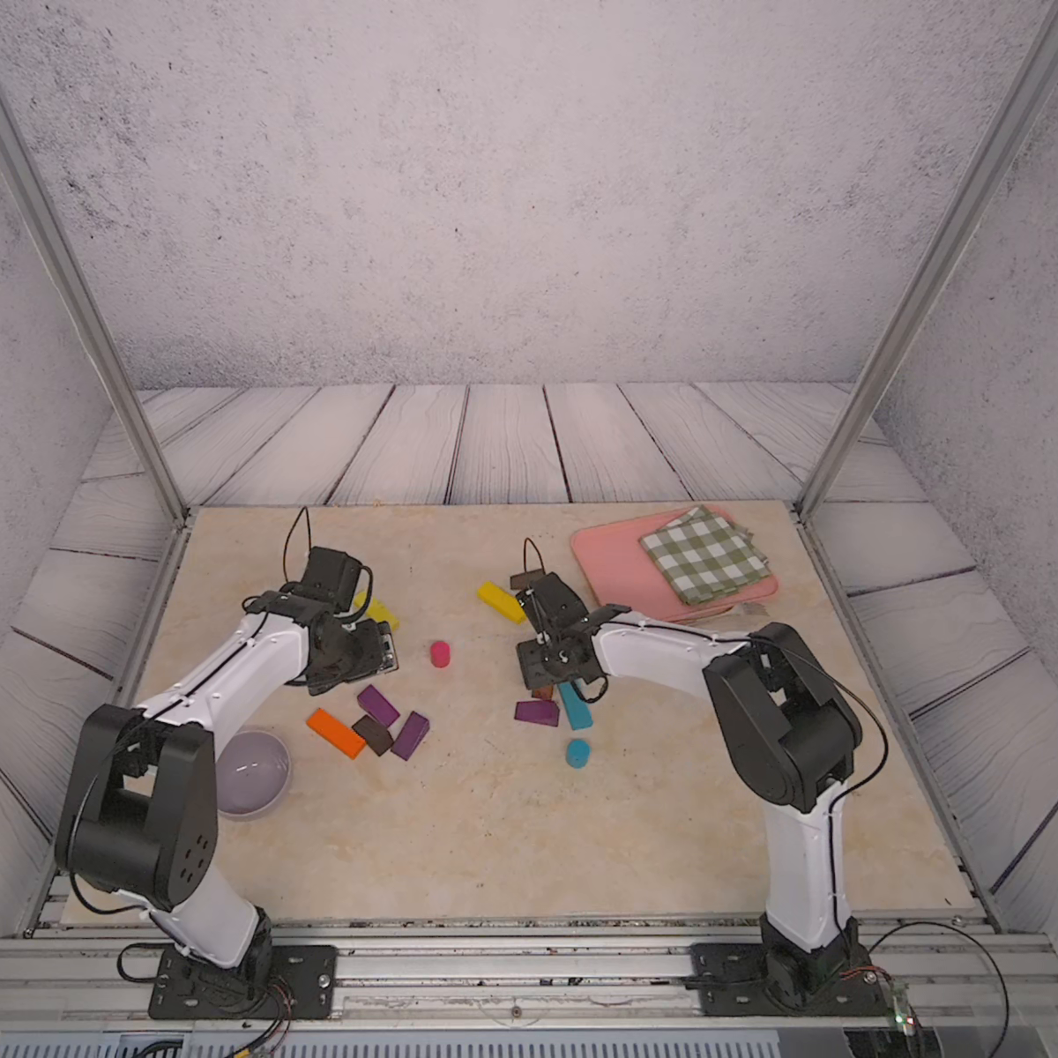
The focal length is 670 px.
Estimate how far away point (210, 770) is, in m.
0.474
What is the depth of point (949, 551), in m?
0.908
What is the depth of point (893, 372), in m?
1.024
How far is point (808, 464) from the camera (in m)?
1.202
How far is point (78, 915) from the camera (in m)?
0.801
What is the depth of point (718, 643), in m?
0.596
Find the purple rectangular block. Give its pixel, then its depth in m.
(413, 733), 0.936 m
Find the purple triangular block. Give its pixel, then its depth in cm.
(375, 704), 97.3 cm
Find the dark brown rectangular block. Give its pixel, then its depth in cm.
(376, 737), 93.2 cm
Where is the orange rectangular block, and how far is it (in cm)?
(322, 721), 96.0 cm
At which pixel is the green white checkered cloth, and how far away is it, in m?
(706, 557), 1.139 m
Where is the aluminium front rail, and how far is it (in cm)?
(965, 984), 75.5 cm
